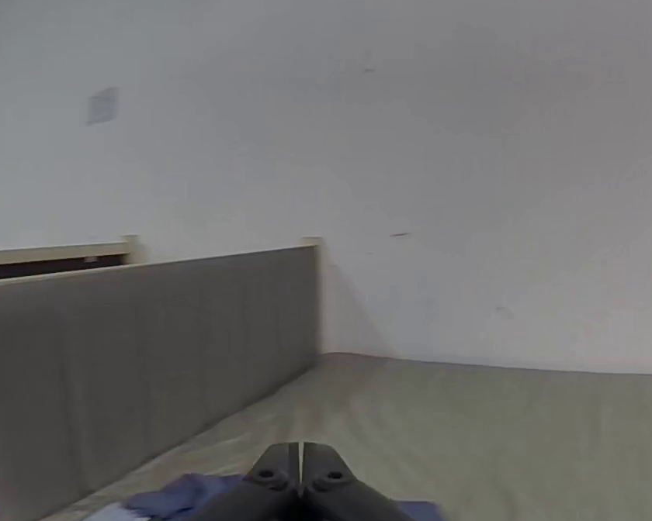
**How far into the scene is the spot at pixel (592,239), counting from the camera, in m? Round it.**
1.1

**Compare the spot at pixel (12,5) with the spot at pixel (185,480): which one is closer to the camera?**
spot at pixel (185,480)

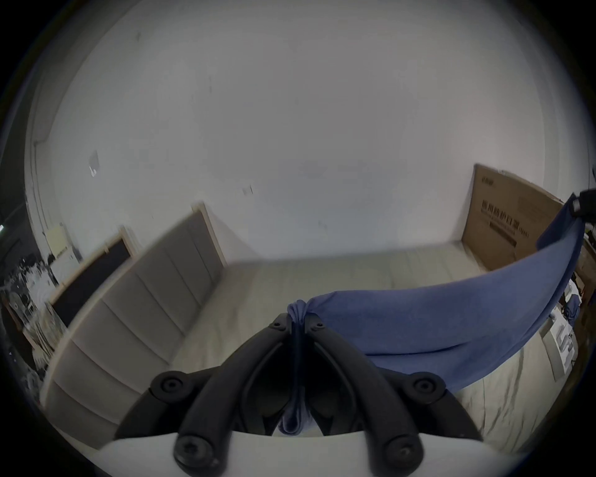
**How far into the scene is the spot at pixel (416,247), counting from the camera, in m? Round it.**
0.8

